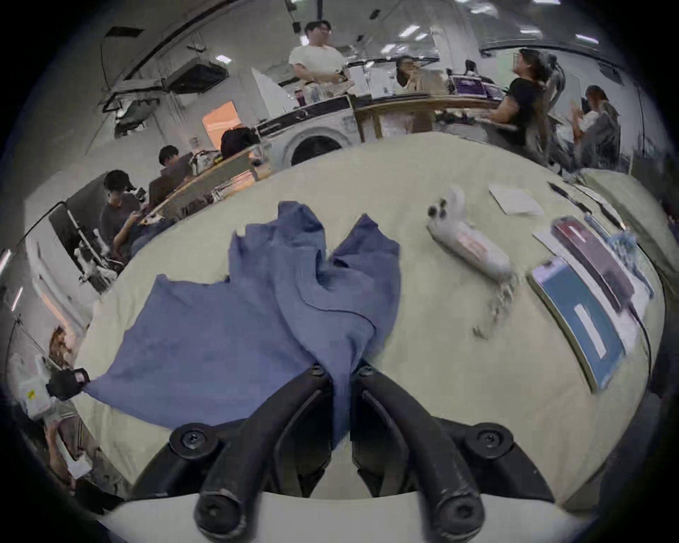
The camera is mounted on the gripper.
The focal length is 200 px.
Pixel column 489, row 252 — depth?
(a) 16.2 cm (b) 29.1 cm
a
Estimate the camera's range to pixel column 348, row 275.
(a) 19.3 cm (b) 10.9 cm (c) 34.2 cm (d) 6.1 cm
a
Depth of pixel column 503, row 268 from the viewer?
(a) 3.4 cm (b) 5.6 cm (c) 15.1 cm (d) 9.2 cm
c
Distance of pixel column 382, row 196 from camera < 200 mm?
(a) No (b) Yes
a
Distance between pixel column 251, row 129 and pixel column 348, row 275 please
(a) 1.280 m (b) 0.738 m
a
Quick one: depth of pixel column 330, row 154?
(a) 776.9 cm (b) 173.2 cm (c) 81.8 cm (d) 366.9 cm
c
